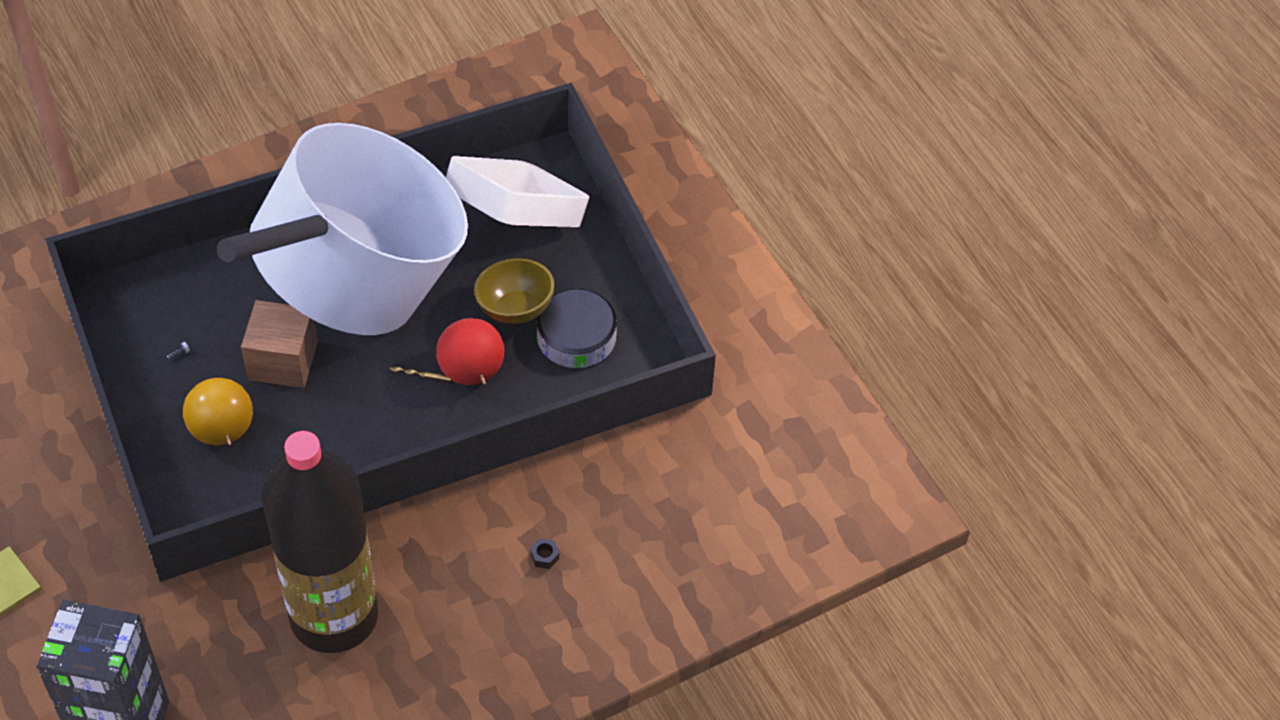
### How far from the camera would you say the tray at (519, 178) is?
8.0 feet from the camera.

### Is the box at (101, 666) less than 3.8 feet away from where the picture was taken? True or false?
False

### Tell me if the point at (1271, 209) is nearer to the camera than 4.7 feet. True or false?
False

